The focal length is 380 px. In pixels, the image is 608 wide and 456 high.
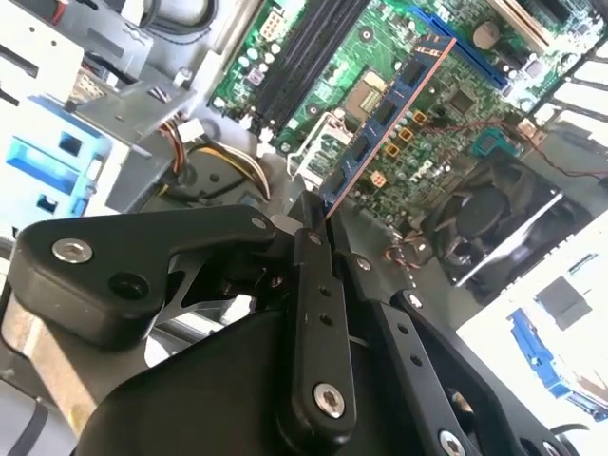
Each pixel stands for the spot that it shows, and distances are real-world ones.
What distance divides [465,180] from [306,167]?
0.138 metres

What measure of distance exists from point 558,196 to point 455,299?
101 mm

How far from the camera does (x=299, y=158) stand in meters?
0.350

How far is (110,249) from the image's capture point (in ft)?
0.242

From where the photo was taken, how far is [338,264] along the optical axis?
0.119 meters

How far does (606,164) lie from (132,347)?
11.49 inches

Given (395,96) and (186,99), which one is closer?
(395,96)

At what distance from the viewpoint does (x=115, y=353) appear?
0.067 metres

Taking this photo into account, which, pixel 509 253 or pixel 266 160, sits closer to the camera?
pixel 509 253

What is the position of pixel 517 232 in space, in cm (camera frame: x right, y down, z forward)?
(13.8, 0.3, 24.0)

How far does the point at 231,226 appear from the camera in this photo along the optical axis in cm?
10.0

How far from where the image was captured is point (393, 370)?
0.248 ft

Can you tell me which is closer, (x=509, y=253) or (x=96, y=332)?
(x=96, y=332)

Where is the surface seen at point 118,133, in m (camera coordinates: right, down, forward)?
(-0.104, -0.053, 0.209)

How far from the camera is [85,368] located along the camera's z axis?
0.062 metres

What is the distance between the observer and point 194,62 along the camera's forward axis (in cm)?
33.1

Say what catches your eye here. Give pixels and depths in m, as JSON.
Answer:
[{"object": "ram", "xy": [385, 114], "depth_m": 0.140}]

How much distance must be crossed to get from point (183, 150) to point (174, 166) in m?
0.016
